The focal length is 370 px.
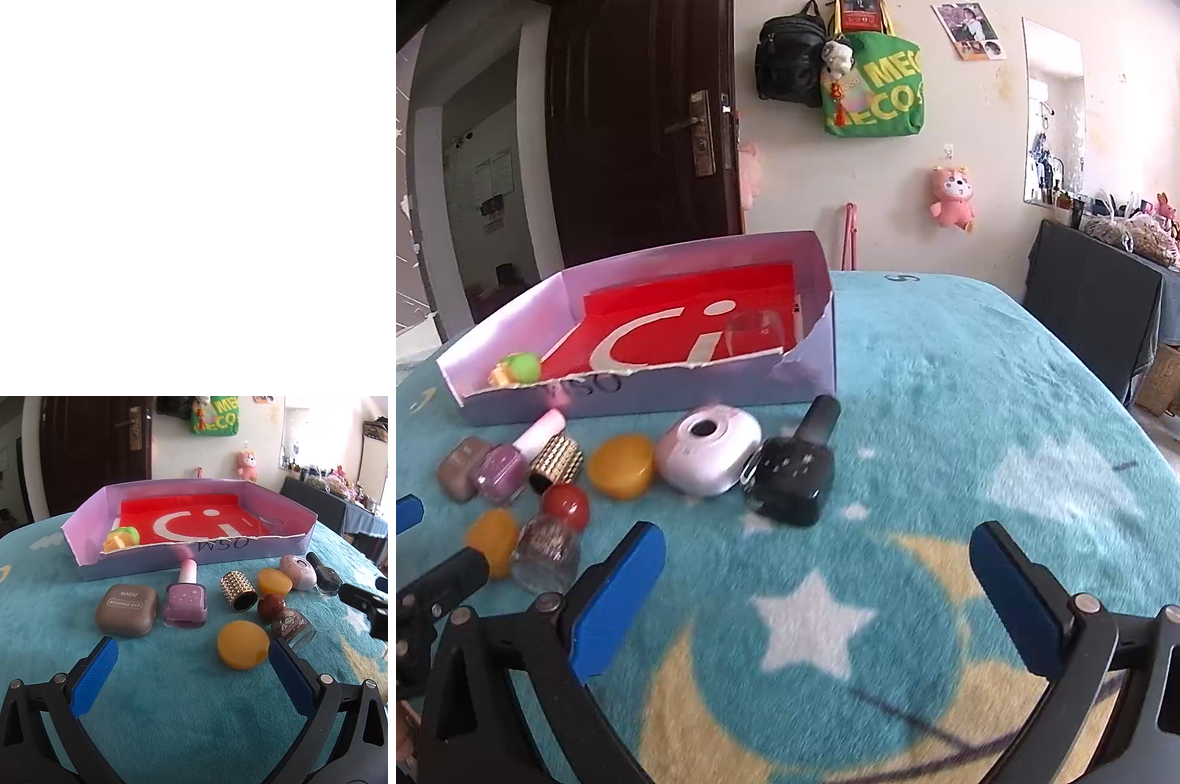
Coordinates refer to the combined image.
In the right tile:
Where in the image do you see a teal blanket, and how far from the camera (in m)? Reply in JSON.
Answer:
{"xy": [967, 392], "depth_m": 0.215}

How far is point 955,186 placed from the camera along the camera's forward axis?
0.995 meters

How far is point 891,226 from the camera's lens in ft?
3.866

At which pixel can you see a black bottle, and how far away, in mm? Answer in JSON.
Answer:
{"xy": [795, 478], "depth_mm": 145}

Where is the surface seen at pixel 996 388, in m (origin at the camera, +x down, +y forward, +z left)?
(-0.004, 0.216, -0.137)

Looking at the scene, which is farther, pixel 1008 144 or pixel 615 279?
pixel 1008 144

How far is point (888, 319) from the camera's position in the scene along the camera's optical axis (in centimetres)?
31.8

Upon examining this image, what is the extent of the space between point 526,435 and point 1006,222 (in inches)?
59.33

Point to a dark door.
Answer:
[640, 122]

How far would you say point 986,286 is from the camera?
1.341ft

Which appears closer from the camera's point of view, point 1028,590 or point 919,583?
point 1028,590

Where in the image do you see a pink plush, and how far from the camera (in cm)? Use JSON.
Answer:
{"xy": [952, 196], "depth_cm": 101.3}

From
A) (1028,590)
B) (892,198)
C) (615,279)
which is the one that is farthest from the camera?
(892,198)

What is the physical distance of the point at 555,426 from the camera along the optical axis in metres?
0.201

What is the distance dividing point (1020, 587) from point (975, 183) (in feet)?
4.640

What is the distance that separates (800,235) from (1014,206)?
1223 millimetres

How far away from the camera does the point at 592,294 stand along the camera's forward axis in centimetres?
38.7

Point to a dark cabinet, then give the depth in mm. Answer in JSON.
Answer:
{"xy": [1094, 302], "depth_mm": 831}

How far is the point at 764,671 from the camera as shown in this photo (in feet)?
0.314

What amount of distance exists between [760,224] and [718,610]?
4.231 feet

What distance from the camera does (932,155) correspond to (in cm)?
102.1

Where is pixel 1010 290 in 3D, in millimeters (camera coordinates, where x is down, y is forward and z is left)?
(-430, 1257, -882)
